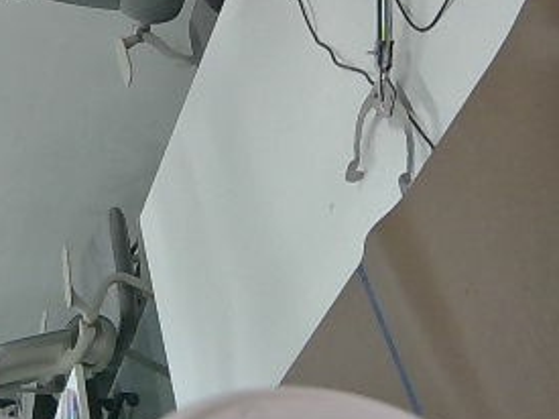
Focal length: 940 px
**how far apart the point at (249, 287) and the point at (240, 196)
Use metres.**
0.14

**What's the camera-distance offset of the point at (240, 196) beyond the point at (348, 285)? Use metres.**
0.50

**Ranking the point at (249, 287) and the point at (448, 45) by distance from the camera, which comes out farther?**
point at (249, 287)

